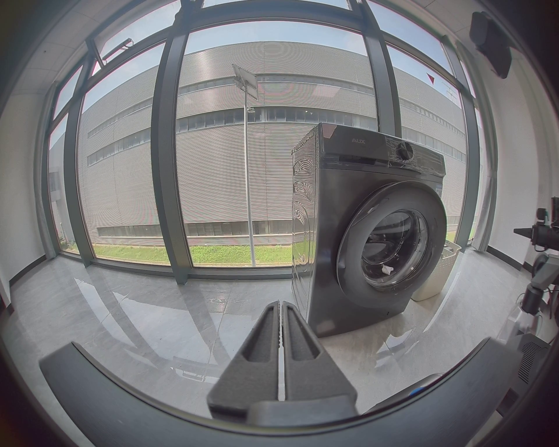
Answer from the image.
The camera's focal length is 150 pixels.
Report the point-to-point distance between the spot at pixel (157, 256) and the spot at pixel (341, 133). Measure in inches. Round it. 58 inches
How far does the camera sit from the spot at pixel (382, 158) in inches? Round it. 14 inches
How far back from the lens is the spot at pixel (330, 155) in inches? Round it. 14 inches
Check whether the spot at pixel (341, 133) lies at a greater depth than the spot at pixel (157, 256). no
between the spot at pixel (409, 167) and the spot at pixel (245, 241) which is further from camera the spot at pixel (245, 241)
So is the spot at pixel (219, 186) further from the camera than 17 inches, would you say? yes
